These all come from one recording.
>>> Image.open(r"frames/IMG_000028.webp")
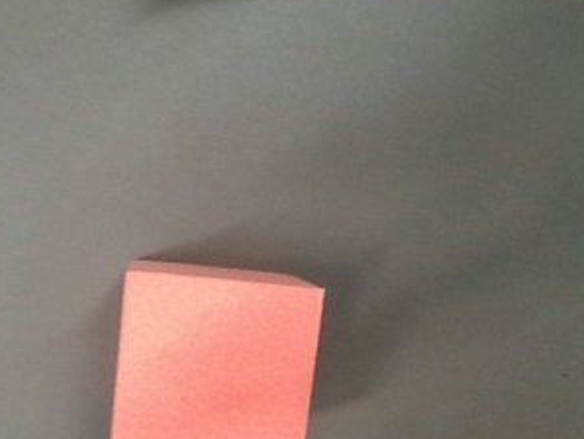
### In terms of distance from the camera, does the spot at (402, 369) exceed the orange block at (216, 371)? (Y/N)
Y.

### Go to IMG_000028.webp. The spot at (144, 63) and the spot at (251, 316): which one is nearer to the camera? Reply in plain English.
Of the spot at (144, 63) and the spot at (251, 316), the camera is closer to the spot at (251, 316).

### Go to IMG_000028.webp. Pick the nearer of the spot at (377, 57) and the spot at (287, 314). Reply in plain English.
Looking at the spot at (377, 57) and the spot at (287, 314), what sits nearer the lens is the spot at (287, 314).

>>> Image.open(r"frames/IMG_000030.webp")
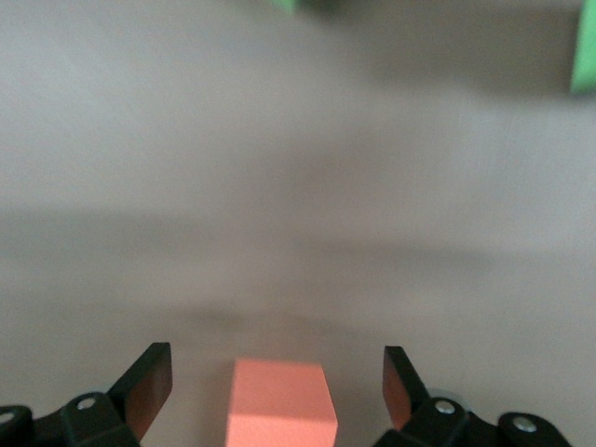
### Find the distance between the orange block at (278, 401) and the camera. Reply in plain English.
The z-distance from the camera to the orange block at (278, 401) is 0.198 m.

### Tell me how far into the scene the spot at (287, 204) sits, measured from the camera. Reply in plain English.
The spot at (287, 204) appears at a camera distance of 0.233 m.

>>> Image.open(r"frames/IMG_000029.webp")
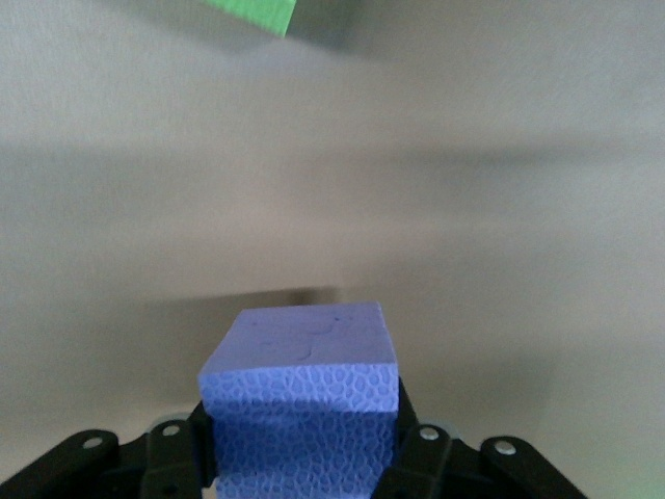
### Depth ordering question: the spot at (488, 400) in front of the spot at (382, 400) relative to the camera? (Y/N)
N.

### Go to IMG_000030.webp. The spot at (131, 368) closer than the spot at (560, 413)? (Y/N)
Y.

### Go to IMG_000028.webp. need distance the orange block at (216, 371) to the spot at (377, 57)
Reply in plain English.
The estimated distance from the spot at (377, 57) to the orange block at (216, 371) is 0.135 m.

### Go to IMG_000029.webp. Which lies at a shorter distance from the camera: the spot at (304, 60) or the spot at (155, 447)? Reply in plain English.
Between the spot at (304, 60) and the spot at (155, 447), the one closer to the camera is the spot at (155, 447).

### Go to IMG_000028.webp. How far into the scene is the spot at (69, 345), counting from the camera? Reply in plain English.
The spot at (69, 345) sits 0.274 m from the camera.

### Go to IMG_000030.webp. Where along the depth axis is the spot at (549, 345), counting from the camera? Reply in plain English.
The spot at (549, 345) is at a depth of 0.267 m.

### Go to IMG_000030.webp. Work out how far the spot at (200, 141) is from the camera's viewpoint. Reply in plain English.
The spot at (200, 141) sits 0.222 m from the camera.

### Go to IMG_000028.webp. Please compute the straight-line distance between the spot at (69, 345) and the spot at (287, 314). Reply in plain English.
The distance from the spot at (69, 345) to the spot at (287, 314) is 0.097 m.

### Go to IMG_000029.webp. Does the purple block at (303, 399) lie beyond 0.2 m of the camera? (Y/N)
N.

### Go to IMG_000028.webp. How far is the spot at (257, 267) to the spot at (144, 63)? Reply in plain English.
Between the spot at (257, 267) and the spot at (144, 63), the distance is 0.085 m.

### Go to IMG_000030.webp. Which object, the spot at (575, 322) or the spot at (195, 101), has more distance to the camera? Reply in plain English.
Given the spot at (575, 322) and the spot at (195, 101), the farther one from the lens is the spot at (575, 322).

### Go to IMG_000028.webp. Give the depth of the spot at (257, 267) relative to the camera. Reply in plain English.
Along the camera's viewing axis, the spot at (257, 267) is 0.284 m out.

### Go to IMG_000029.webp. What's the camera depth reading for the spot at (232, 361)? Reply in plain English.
The estimated depth of the spot at (232, 361) from the camera is 0.123 m.

